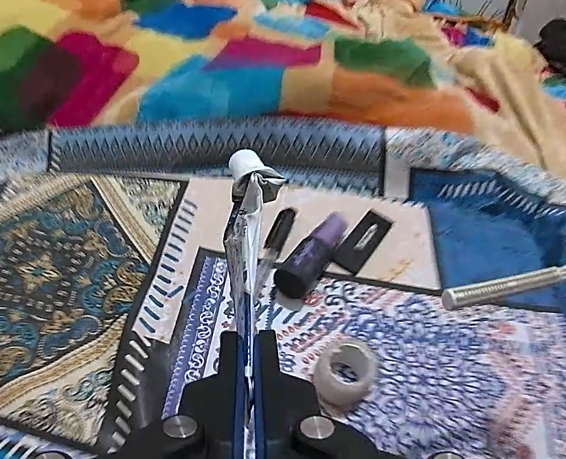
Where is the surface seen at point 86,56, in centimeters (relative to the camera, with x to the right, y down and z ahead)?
(-26.2, -23.7, 49.3)

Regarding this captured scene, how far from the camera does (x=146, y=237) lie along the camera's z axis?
1.026 feet

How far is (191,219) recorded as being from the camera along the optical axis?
12.88 inches

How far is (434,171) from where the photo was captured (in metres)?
0.44

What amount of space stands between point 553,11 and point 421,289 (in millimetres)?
2004

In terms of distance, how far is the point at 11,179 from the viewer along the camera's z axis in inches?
13.51

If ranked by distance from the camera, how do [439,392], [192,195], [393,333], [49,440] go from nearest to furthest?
[49,440] < [439,392] < [393,333] < [192,195]

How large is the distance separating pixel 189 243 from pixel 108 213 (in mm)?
79

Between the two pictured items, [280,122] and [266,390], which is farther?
[280,122]

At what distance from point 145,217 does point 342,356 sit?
0.616ft

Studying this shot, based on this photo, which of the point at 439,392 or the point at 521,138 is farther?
the point at 521,138

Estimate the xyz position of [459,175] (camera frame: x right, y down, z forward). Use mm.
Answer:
(196, -60, 439)

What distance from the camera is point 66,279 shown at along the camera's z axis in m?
0.28

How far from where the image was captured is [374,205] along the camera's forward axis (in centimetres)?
37.3

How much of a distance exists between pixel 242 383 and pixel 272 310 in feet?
0.62

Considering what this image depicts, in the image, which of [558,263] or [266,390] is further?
[558,263]

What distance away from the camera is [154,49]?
0.53 metres

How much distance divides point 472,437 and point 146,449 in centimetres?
24.3

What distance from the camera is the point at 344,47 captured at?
0.50m

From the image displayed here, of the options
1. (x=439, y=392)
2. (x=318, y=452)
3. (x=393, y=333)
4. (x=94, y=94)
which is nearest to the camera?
(x=318, y=452)

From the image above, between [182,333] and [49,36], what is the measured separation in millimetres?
473

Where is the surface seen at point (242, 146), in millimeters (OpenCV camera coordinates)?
(-43, -90, 448)

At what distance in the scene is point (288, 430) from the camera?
3.14 inches
